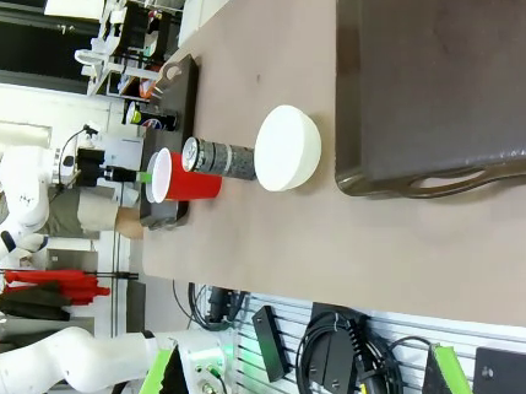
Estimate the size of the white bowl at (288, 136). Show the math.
Real span ≈ 10.8 cm
Edge pixels: (287, 106), (287, 189)
Span in pixels = 189 − 106 = 83 px
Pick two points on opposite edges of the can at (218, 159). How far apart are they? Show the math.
Real span ≈ 4.4 cm
Edge pixels: (217, 173), (221, 144)
Span in pixels = √((221 − 217)² + (173 − 144)²) = 29 px
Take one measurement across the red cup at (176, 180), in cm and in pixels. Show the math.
Real span ≈ 12.6 cm
Edge pixels: (152, 171), (215, 196)
Span in pixels = √((215 − 152)² + (196 − 171)²) = 68 px
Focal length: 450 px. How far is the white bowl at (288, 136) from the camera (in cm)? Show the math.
Depth = focal length × real span ÷ span in pixels = 450 × 10.8 ÷ 83 = 58.6 cm
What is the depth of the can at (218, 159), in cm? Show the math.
Depth = focal length × real span ÷ span in pixels = 450 × 4.4 ÷ 29 = 68.3 cm
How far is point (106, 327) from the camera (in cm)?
393.1
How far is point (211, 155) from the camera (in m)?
0.638
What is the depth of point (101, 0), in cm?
267.3
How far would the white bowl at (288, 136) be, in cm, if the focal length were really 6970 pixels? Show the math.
Depth = focal length × real span ÷ span in pixels = 6970 × 10.8 ÷ 83 = 906.9 cm
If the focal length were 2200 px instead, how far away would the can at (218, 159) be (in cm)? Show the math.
Depth = focal length × real span ÷ span in pixels = 2200 × 4.4 ÷ 29 = 333.8 cm
